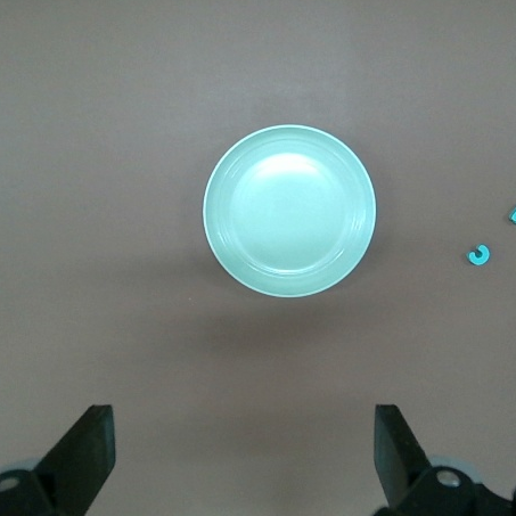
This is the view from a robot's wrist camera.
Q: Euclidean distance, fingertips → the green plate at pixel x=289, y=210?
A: 37.3 cm
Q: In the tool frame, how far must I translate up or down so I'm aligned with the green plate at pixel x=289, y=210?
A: 7.5 cm up
